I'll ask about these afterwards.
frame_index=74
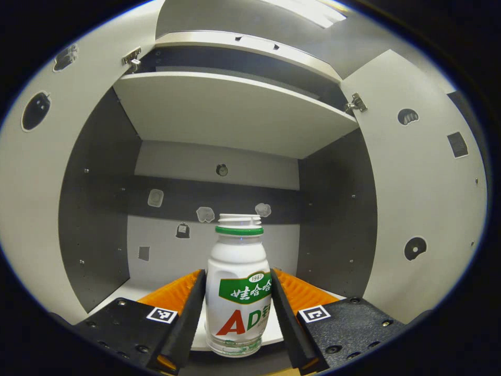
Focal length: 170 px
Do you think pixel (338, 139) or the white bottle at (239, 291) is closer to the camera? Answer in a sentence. The nearer one is the white bottle at (239, 291).
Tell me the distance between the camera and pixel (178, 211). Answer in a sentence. The depth is 14.6 in.
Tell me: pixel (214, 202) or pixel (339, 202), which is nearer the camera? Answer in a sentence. Pixel (339, 202) is closest.
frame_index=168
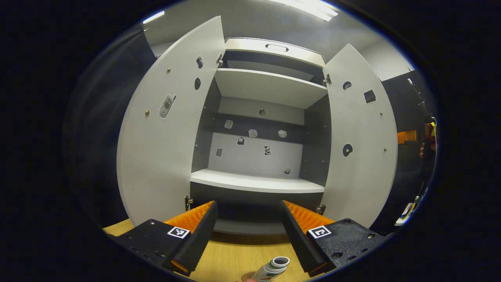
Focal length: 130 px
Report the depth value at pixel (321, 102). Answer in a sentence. I'd estimate 19.0 in.
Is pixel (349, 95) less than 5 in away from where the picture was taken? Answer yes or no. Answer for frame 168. no
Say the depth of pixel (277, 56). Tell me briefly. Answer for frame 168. Looks like 17.3 in.
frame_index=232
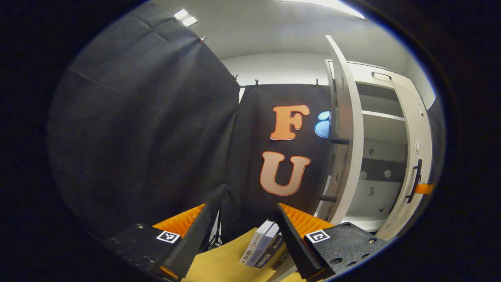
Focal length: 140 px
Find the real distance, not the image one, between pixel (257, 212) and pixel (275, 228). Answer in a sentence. My estimate is 18.0 in.
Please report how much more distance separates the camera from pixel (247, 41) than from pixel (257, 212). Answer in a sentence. That's about 35.8 in.
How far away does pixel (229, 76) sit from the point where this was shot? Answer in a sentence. Its depth is about 38.0 in.
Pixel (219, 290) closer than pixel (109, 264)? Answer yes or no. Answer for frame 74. yes
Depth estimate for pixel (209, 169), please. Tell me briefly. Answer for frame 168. Roughly 22.0 in.
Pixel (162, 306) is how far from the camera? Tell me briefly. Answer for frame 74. 2.7 in or so.
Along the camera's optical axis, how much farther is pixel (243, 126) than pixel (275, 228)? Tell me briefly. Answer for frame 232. Around 22.0 in deeper.
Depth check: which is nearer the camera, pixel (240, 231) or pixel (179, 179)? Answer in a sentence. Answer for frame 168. Pixel (179, 179) is nearer the lens.
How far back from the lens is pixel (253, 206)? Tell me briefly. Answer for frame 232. Approximately 35.4 in.
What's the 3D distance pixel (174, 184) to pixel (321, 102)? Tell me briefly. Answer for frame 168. About 25.7 in, straight-line.
